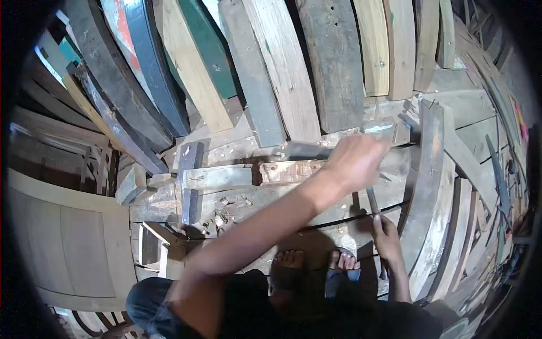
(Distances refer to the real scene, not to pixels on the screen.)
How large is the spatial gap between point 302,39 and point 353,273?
2.368ft

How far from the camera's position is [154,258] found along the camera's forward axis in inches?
24.20

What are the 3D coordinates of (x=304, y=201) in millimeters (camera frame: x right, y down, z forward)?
(41, 47, 239)

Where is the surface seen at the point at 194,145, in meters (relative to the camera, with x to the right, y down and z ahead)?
(-0.328, -0.090, 0.653)

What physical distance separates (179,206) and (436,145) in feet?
3.44

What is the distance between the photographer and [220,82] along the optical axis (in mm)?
640

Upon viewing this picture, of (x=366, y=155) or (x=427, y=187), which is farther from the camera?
(x=427, y=187)

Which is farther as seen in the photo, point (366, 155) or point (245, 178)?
point (245, 178)

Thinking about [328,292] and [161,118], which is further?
[161,118]

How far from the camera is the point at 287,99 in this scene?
450mm

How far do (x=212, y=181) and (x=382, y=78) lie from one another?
0.69m

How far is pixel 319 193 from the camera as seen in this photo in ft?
0.79

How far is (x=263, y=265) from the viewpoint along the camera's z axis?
1.789 feet

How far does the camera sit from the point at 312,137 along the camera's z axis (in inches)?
21.07

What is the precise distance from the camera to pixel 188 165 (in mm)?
654

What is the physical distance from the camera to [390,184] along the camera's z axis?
48.4cm

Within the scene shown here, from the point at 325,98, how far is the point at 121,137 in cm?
81.9

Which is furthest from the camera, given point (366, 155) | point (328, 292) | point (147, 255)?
point (147, 255)

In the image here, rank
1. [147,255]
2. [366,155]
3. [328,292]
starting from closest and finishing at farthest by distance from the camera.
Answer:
1. [366,155]
2. [328,292]
3. [147,255]

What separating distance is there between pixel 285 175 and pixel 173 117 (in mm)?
547

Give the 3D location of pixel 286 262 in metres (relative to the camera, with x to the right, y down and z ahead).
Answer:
(0.038, 0.297, 0.492)

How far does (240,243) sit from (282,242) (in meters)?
0.35

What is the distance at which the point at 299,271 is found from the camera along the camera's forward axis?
462mm
